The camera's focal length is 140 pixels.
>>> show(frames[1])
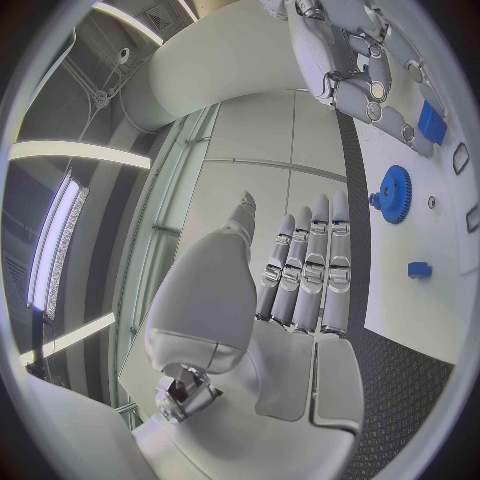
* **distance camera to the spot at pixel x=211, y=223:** 107.6 centimeters
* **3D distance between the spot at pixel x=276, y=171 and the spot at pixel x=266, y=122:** 47.0 centimeters
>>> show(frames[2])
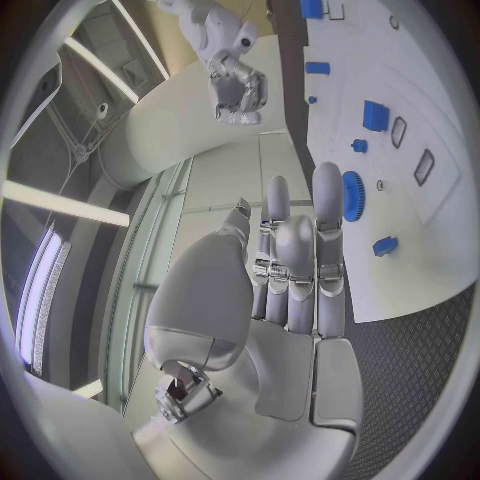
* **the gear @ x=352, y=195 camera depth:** 14.5 centimeters
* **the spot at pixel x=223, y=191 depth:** 124.5 centimeters
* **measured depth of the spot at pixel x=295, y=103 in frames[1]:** 102.4 centimeters
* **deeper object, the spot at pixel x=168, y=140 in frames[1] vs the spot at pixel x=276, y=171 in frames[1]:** The spot at pixel x=168, y=140 in frames[1]
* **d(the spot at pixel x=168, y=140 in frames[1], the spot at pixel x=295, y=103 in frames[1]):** 174.3 centimeters
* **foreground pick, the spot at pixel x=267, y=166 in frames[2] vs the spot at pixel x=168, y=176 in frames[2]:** The spot at pixel x=267, y=166 in frames[2]
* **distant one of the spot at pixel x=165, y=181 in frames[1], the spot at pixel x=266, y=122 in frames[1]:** The spot at pixel x=165, y=181 in frames[1]
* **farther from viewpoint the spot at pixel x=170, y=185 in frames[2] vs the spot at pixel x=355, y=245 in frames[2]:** The spot at pixel x=170, y=185 in frames[2]
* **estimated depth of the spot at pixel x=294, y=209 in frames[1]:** 91.5 centimeters
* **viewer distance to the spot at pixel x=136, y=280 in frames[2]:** 157.9 centimeters
